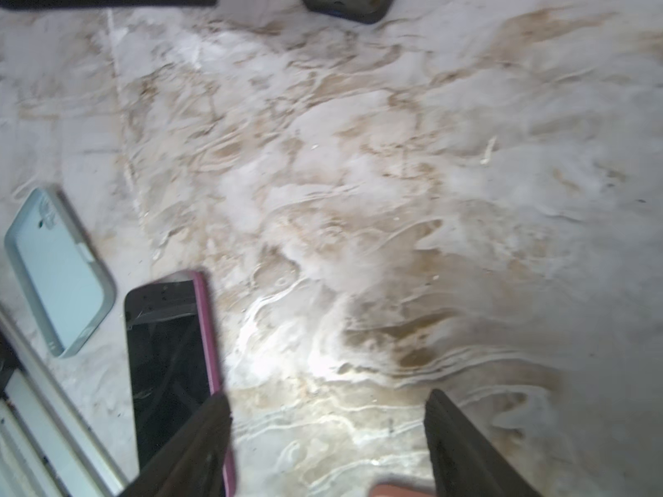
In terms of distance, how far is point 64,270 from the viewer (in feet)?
0.808

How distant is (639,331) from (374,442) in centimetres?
14.1

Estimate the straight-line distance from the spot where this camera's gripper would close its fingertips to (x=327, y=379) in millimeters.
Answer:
82

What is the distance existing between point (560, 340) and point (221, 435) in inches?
6.29

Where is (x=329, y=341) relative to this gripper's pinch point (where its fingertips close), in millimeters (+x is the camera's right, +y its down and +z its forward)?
(0, 5, 80)

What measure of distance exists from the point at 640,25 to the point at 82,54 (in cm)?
46.1

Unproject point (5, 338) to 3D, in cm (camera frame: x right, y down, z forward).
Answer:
(-31.2, 8.0, 26.4)

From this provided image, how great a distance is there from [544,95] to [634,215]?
0.075 metres

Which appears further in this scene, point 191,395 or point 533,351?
point 191,395

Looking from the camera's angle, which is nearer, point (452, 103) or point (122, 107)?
point (452, 103)

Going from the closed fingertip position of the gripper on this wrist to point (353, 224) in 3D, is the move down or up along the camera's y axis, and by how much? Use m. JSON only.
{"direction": "up", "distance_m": 0.064}

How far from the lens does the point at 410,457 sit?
0.503 feet

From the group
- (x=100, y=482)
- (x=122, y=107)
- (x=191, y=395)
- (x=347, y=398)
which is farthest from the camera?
(x=122, y=107)

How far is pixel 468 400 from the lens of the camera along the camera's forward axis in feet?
0.491

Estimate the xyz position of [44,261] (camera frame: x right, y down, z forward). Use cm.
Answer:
(-26.8, 1.2, 25.7)

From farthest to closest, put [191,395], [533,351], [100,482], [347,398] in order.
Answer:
[100,482], [191,395], [347,398], [533,351]

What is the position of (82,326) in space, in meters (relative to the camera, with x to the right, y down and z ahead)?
(-0.212, 0.062, 0.236)

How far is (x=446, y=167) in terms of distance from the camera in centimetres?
16.9

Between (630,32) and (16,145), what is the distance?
535 millimetres

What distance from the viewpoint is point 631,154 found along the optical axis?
0.472ft

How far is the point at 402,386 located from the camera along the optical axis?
15.9 centimetres

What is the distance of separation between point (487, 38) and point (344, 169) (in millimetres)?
115

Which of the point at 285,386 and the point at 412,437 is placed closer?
the point at 412,437

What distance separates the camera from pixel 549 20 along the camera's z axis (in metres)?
0.164

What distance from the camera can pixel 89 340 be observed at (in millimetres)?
234

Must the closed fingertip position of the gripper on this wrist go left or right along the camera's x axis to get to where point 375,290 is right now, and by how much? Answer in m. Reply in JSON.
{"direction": "right", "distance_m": 0.029}

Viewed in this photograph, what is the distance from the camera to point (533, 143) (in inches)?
6.20
